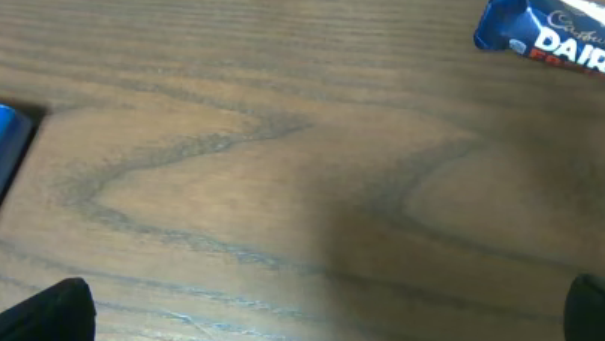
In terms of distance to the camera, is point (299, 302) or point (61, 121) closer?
point (299, 302)

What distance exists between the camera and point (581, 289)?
87 millimetres

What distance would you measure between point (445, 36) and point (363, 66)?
0.142 ft

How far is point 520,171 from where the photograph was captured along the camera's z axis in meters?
0.206

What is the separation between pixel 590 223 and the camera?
19.5 cm

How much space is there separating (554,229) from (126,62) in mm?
216

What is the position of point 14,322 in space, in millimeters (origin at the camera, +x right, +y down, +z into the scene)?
(-46, 24, 80)

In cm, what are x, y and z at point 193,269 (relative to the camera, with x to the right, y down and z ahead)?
(-4.6, 4.2, 21.1)

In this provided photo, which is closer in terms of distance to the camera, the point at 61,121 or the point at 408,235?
the point at 408,235

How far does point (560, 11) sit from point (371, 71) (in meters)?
0.087

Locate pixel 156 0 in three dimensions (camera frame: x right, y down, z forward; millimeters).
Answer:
(-79, -92, 259)

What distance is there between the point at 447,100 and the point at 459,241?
0.065 metres

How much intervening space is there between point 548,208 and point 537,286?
33 mm

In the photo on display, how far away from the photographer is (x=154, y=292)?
210 millimetres

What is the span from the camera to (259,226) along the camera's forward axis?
21.3 cm

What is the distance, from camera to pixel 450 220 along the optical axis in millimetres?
203

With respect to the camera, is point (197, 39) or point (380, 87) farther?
point (197, 39)

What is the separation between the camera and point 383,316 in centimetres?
19.5

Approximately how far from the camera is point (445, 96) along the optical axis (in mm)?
221

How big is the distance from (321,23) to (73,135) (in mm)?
134

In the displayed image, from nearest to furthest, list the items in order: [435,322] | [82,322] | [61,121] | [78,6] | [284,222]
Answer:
[82,322] < [435,322] < [284,222] < [61,121] < [78,6]

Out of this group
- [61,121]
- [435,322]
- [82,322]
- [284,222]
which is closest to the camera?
[82,322]

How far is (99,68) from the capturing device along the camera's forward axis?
0.250 metres
